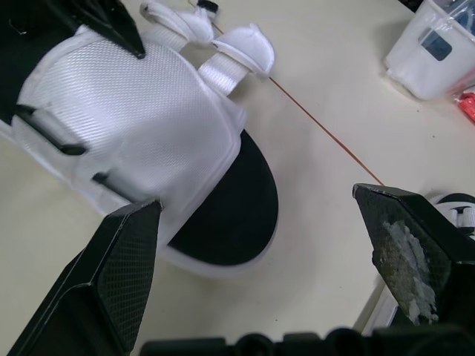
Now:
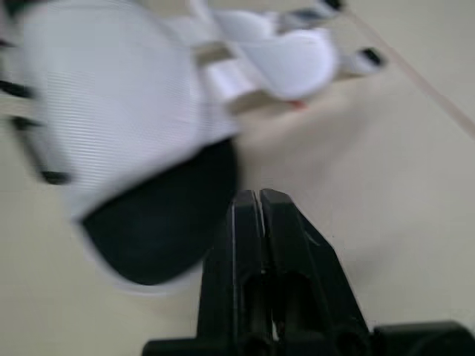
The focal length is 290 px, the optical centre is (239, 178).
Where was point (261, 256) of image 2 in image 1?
on the gripper
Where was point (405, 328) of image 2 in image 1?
on the gripper
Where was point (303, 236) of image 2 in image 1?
on the gripper
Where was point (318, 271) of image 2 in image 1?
on the gripper
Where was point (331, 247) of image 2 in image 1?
on the gripper
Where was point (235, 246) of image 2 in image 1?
on the gripper
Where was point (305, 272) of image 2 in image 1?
on the gripper
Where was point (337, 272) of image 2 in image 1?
on the gripper
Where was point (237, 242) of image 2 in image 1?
on the gripper
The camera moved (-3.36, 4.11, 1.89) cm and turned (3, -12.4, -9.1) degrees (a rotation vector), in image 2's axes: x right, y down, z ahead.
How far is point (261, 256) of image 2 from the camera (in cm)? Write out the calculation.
Same point in image 1: it moves with the camera, so can't triangulate
Estimated depth ~ 6.6 cm
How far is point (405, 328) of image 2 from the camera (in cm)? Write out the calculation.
Same point in image 1: it moves with the camera, so can't triangulate
Estimated depth ~ 5.3 cm
